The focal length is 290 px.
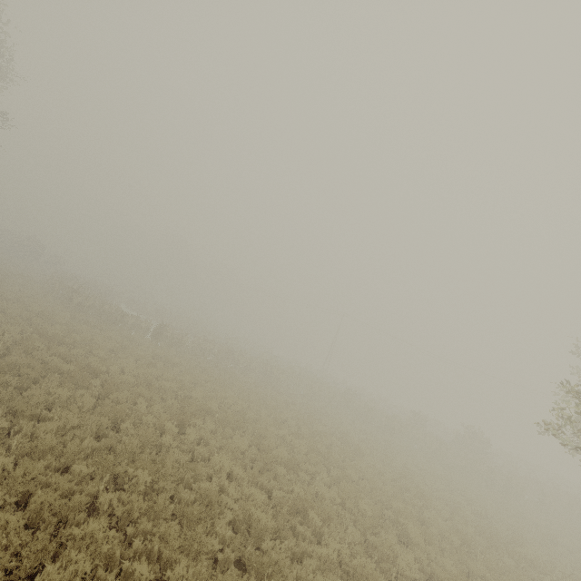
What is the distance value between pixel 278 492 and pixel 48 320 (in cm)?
1609

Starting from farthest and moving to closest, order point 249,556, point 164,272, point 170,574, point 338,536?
point 164,272 → point 338,536 → point 249,556 → point 170,574

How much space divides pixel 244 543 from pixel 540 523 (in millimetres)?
20472

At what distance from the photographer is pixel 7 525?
482 centimetres

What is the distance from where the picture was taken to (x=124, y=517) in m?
6.02

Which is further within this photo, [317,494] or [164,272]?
[164,272]

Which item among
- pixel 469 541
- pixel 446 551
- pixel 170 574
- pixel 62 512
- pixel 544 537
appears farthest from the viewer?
pixel 544 537

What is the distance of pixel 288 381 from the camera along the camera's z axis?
29.3 metres

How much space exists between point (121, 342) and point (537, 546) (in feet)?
79.0

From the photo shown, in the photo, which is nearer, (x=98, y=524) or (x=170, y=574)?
(x=170, y=574)

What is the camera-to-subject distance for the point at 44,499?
5527mm

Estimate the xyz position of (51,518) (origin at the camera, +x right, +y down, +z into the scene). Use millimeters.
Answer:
(-4400, 4200, 5344)

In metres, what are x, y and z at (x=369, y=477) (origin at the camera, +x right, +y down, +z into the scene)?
(3.72, 8.74, 13.62)

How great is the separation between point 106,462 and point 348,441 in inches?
571

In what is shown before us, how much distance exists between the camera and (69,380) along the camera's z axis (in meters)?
10.8

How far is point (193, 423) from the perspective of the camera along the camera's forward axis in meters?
11.1

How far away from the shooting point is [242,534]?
666cm

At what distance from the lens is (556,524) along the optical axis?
18578 millimetres

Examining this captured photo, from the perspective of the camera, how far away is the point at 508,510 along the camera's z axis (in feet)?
56.4

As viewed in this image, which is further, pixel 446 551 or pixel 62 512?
pixel 446 551

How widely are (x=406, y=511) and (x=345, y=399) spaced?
696 inches
